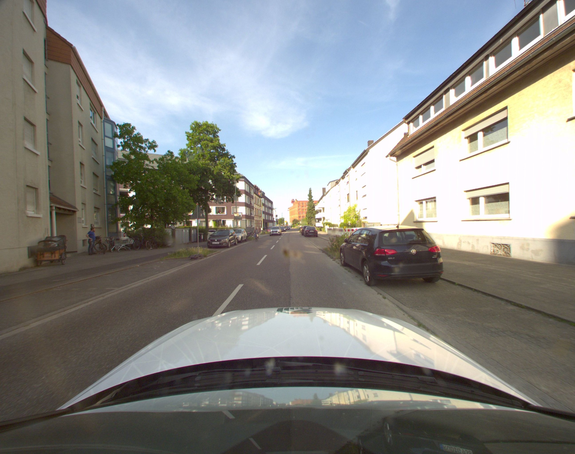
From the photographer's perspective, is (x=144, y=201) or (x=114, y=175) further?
(x=114, y=175)

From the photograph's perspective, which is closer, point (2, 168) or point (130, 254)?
point (2, 168)

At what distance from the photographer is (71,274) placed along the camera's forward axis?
7422 mm

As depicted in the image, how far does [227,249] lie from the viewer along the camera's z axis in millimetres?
15645

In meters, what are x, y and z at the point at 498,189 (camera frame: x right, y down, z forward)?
(7.94, -1.38, 8.25)

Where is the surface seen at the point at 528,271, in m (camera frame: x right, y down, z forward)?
(6.19, 1.19, 5.62)

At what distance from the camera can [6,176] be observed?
7855 mm

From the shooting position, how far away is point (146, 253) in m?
13.9

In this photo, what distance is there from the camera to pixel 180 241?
21.2 meters

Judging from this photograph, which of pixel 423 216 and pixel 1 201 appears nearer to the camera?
pixel 1 201

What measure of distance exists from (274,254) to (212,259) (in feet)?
10.5

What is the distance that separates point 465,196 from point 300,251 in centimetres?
856

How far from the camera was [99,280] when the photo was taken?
6.74 m

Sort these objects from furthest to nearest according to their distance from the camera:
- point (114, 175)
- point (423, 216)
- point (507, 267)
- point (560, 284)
point (114, 175)
point (423, 216)
point (507, 267)
point (560, 284)

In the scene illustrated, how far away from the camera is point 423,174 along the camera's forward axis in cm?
1255

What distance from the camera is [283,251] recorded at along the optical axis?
13.3 meters

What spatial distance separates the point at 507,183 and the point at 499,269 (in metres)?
3.96

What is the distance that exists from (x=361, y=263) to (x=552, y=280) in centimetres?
408

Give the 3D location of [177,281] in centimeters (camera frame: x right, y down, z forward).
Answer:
(-345, 165, 650)

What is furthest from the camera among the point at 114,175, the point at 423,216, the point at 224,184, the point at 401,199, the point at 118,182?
the point at 224,184

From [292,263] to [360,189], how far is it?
74.1ft

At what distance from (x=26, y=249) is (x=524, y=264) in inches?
700

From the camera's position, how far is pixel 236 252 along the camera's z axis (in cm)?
1356
